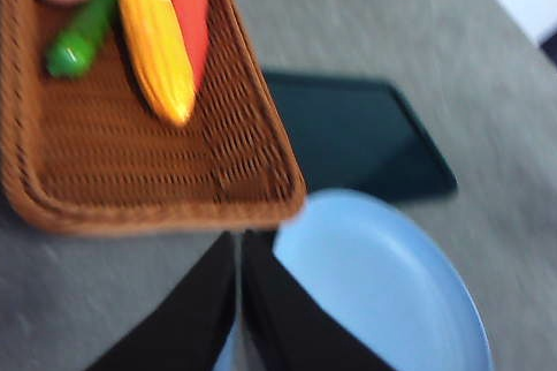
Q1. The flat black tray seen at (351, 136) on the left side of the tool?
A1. No

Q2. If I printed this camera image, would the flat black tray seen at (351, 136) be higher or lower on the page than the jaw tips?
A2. Higher

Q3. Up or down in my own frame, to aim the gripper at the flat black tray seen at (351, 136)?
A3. down

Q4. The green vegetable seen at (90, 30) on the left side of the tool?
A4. Yes

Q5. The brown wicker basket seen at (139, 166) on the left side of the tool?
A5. Yes

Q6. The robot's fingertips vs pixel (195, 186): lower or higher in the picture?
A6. Lower

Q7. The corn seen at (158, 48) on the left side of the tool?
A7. Yes

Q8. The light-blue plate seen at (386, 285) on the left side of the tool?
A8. No

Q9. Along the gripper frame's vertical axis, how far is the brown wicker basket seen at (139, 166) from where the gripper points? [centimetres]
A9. down 9.4

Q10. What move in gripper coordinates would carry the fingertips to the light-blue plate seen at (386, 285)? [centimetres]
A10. right 12.1; down 20.9; forward 25.3

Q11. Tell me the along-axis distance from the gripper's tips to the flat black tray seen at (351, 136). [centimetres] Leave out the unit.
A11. 39.6

